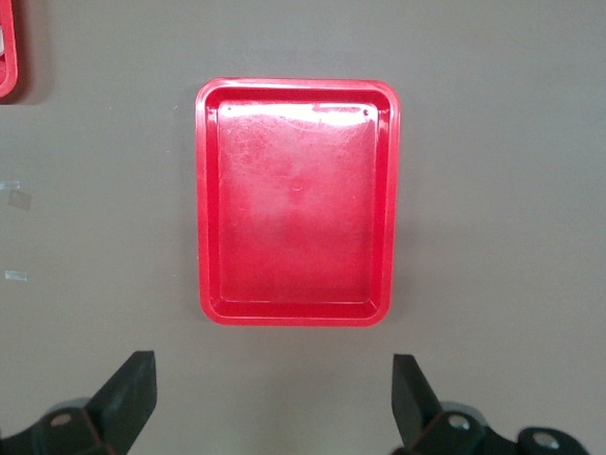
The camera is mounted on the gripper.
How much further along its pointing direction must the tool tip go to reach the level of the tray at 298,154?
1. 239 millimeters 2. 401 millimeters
2.
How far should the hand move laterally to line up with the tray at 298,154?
6 millimeters to the right
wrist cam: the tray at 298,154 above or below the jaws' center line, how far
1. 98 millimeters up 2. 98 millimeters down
1.
